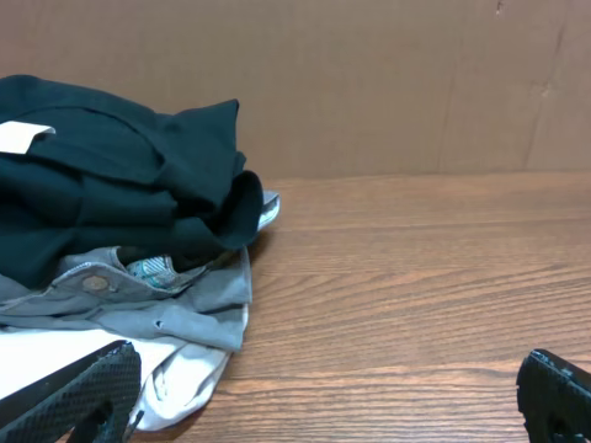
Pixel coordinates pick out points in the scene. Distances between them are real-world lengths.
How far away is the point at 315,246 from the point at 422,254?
0.12m

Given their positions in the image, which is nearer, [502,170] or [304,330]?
[304,330]

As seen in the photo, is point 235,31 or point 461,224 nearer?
point 461,224

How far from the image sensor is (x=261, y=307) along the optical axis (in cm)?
36.0

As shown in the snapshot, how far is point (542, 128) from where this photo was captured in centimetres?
58.0

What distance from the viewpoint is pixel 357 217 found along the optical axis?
492 millimetres

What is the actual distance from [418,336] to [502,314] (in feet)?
0.28

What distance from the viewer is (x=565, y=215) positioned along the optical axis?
1.555ft

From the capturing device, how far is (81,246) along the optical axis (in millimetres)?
268

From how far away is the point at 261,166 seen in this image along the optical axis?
612 mm

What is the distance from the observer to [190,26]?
509 mm

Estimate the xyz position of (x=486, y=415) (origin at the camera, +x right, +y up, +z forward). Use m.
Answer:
(0.128, -0.131, 0.255)

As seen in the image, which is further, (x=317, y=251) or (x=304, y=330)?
(x=317, y=251)

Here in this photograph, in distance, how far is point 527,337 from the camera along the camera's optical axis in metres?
0.31

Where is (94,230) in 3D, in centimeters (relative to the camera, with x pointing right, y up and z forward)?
(-12.8, -0.6, 26.7)

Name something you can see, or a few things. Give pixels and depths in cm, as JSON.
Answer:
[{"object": "brown cardboard wall", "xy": [430, 86], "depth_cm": 54.8}]

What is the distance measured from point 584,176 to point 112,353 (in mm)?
693

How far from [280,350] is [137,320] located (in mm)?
108
